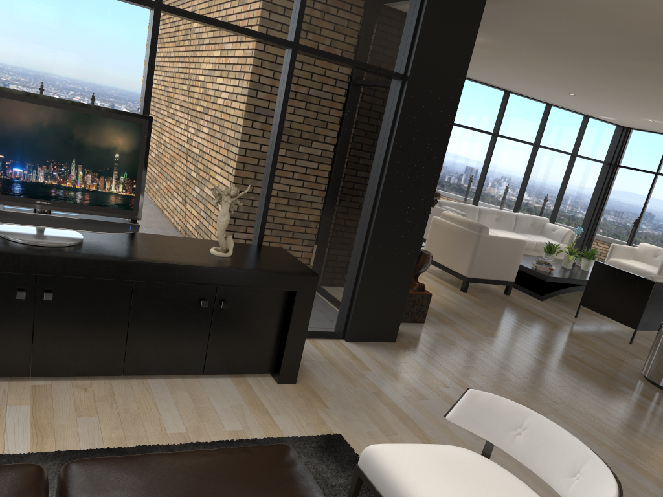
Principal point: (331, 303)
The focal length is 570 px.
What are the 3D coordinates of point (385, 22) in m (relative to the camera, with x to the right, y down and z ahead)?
(0.37, -1.91, 3.90)

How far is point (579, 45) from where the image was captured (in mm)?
5120

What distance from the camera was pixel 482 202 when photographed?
32.7 feet

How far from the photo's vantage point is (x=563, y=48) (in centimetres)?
539

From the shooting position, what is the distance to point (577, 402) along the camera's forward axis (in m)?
4.42

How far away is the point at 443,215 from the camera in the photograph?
7630mm

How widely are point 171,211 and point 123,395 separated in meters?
1.27

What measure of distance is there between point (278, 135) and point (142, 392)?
186cm

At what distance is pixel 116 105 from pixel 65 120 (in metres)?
0.57

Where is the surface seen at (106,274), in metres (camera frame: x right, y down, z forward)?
(-1.15, -0.15, 2.91)

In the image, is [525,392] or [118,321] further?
[525,392]

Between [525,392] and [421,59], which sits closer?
[421,59]

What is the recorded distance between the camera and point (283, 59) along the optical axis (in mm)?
3689

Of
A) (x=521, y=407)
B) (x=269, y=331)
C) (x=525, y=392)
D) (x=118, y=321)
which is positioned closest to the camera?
(x=521, y=407)

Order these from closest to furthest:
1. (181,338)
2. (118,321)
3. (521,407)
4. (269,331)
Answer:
(521,407) → (118,321) → (181,338) → (269,331)

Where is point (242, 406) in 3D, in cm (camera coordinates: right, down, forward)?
(-51, 59, 326)

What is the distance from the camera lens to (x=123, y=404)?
9.90 ft

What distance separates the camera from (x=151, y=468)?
181 cm

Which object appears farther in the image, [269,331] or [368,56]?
[368,56]

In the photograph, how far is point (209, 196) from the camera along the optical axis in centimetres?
380

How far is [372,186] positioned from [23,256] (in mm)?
2478

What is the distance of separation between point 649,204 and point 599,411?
26.0ft

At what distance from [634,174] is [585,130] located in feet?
4.49
